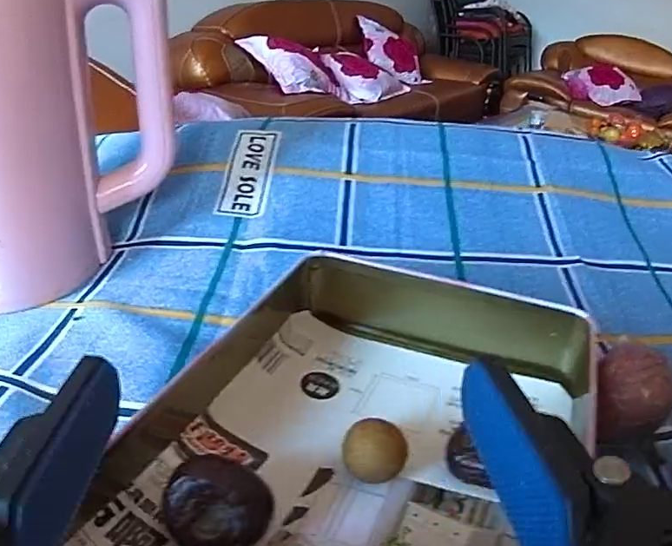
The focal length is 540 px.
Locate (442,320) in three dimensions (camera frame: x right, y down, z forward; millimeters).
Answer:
(55, 25, 270)

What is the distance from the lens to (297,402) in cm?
24.0

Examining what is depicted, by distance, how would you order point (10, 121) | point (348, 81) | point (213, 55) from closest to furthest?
1. point (10, 121)
2. point (213, 55)
3. point (348, 81)

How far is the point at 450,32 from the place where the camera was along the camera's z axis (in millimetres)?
3698

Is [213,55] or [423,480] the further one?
[213,55]

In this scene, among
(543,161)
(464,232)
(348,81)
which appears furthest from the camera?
(348,81)

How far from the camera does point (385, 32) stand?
2999mm

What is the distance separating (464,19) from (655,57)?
147.3 cm

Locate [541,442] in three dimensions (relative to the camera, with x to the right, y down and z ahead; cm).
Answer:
(3.8, 3.2, 9.0)

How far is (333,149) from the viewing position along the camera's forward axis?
42.4cm

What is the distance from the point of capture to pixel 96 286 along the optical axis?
0.314 m

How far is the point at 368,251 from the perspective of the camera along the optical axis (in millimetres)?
356

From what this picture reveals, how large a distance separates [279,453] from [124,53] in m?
2.450

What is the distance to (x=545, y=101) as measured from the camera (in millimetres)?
3055

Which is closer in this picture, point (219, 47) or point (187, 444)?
point (187, 444)

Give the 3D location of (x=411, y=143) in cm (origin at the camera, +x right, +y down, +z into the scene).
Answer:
(6.5, -10.7, 43.4)

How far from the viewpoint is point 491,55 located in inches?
139.93

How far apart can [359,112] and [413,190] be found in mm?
1990

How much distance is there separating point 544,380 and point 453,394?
0.159 ft

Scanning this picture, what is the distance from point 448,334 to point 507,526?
0.112 metres

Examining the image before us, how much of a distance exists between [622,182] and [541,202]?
95mm

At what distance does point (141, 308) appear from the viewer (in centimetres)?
29.5

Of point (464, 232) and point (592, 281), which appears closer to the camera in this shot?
point (592, 281)
